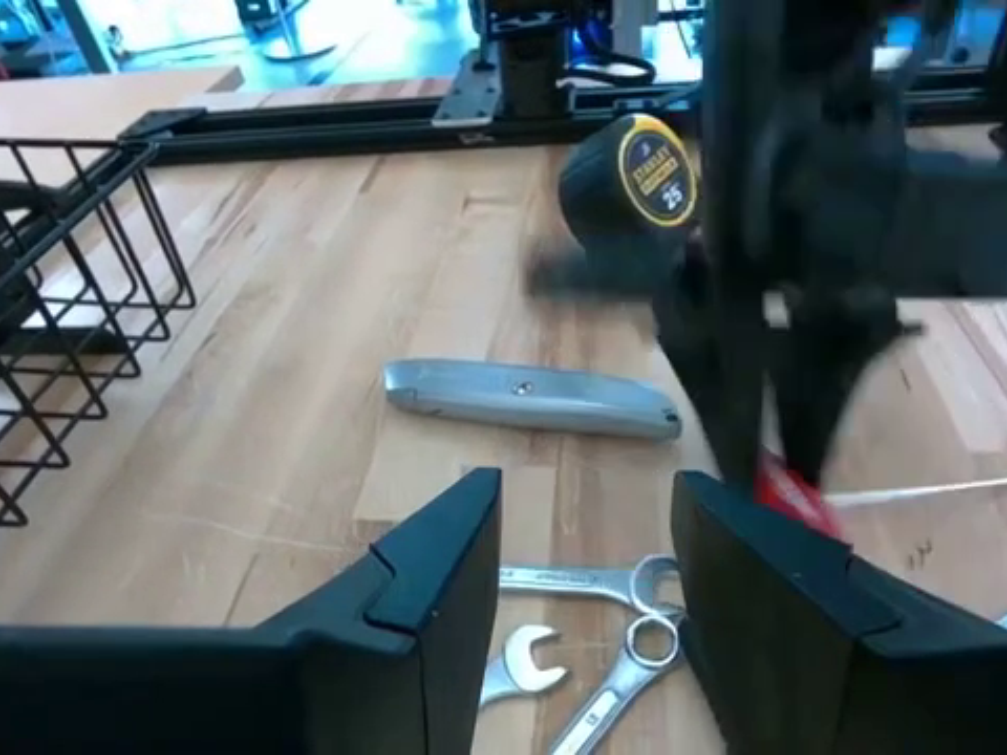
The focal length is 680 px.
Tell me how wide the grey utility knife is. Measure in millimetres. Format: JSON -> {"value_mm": 29}
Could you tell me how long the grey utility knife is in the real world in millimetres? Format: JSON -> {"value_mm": 140}
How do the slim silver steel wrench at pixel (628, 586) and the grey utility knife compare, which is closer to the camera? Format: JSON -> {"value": "slim silver steel wrench"}
